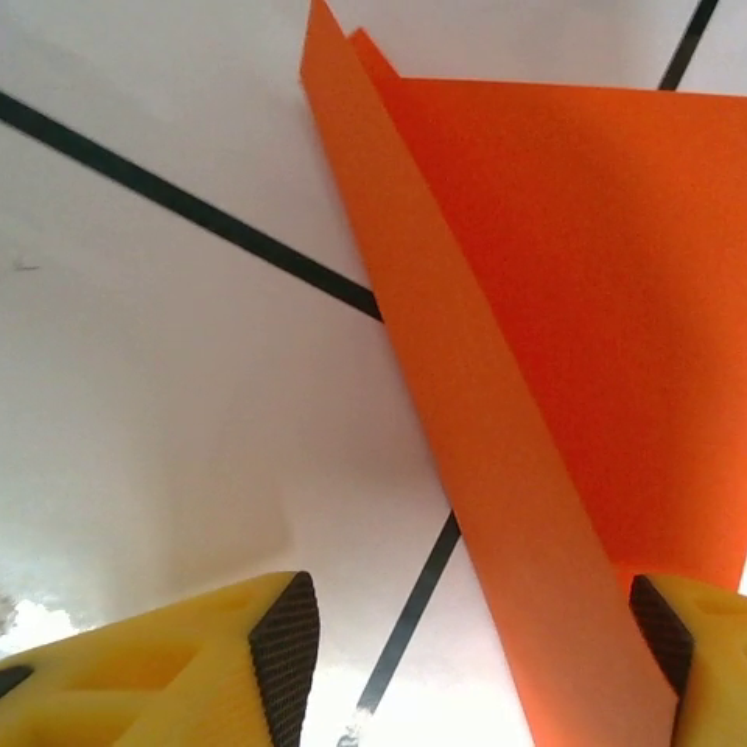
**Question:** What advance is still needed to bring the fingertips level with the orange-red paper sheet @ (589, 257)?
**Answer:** 4.5 cm

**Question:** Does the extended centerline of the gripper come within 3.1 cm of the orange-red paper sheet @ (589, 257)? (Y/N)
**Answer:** N

